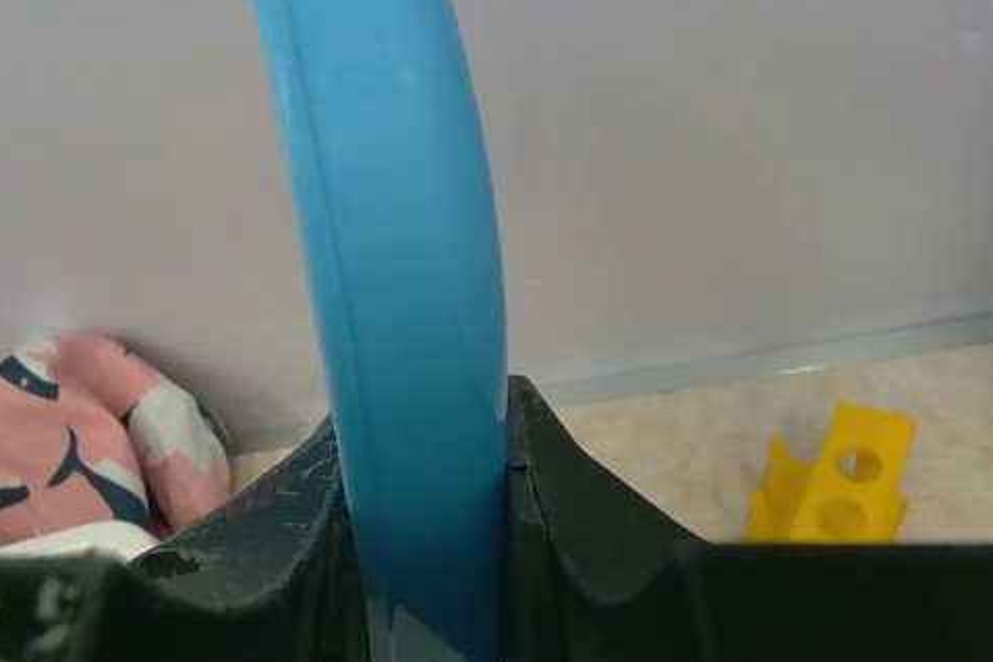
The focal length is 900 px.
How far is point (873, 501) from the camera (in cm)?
43.6
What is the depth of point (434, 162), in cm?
8.7
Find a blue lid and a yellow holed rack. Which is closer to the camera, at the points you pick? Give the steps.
Blue lid: at (361, 42), depth ≈ 8.5 cm
Yellow holed rack: at (826, 499), depth ≈ 44.5 cm
Compare the depths: 8.5 < 44.5
Closer to the camera: blue lid
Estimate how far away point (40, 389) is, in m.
0.60
